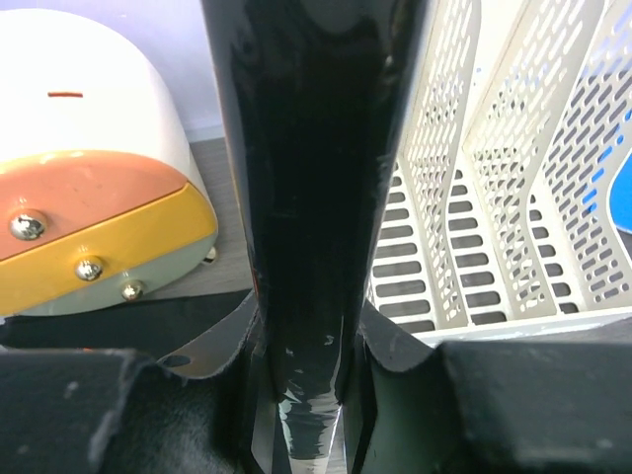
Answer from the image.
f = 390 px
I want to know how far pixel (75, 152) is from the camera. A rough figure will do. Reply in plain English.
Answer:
The camera sees pixel (75, 152) at a depth of 10 inches.
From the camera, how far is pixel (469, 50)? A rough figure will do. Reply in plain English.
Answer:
The z-distance from the camera to pixel (469, 50) is 11 inches.
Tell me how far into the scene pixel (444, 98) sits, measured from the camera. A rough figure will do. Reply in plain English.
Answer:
Pixel (444, 98) sits 14 inches from the camera.
